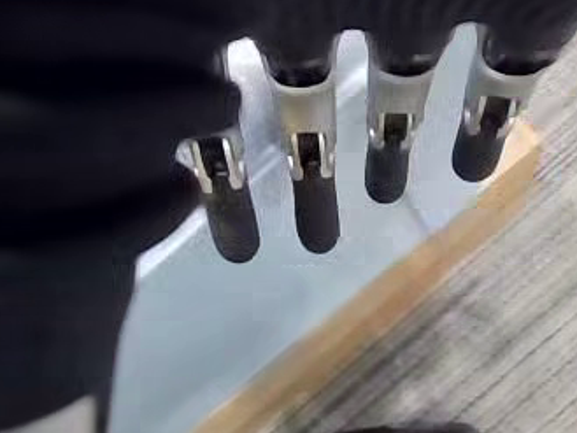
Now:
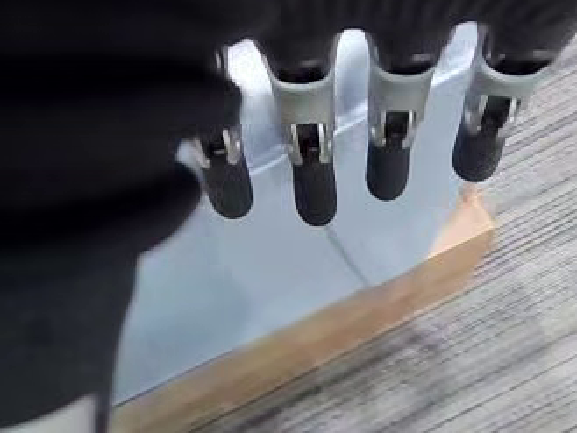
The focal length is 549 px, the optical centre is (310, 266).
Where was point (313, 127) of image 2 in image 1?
on the gripper
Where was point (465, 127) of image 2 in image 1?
on the gripper
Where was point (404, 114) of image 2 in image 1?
on the gripper
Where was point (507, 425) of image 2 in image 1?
out of view
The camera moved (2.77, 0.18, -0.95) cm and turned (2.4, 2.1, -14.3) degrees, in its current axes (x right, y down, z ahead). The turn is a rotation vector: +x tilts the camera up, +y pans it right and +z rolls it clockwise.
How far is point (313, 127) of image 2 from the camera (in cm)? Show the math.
In image 1: it moves with the camera, so can't triangulate
Depth by eye ≈ 17.1 cm
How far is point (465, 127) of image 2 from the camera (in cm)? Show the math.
In image 1: it moves with the camera, so can't triangulate
Depth by eye ≈ 15.9 cm
